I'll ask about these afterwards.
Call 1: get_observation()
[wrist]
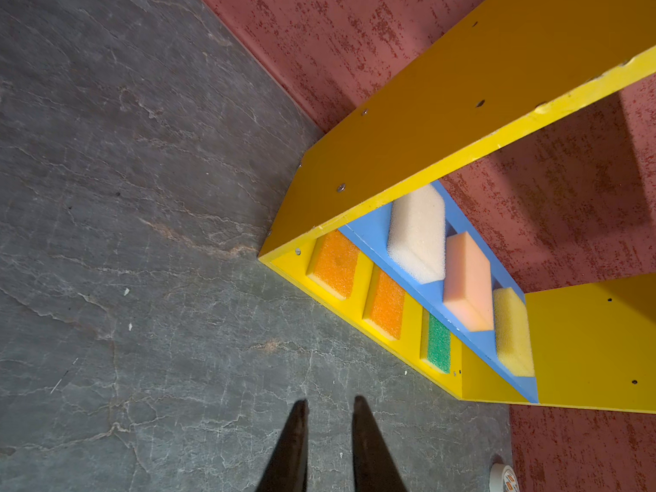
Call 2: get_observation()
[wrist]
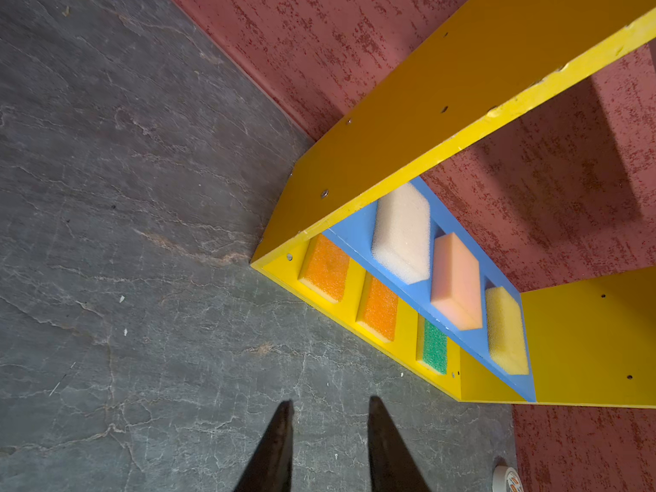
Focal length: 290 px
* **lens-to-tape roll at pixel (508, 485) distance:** 0.586 meters.
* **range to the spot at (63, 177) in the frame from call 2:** 0.274 meters.
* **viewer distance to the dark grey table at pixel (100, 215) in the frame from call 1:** 0.264 meters.
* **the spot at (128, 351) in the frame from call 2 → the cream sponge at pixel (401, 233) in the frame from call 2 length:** 0.284 meters.
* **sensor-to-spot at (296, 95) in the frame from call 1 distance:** 0.513 meters.
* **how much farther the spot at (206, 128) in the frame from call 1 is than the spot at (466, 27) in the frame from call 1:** 0.088 meters.
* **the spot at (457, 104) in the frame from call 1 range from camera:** 0.213 meters.
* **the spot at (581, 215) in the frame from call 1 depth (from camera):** 0.532 meters.
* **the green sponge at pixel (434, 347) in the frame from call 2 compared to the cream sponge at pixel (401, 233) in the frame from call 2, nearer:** The cream sponge.
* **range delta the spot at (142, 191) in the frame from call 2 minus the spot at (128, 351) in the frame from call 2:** 0.051 meters.
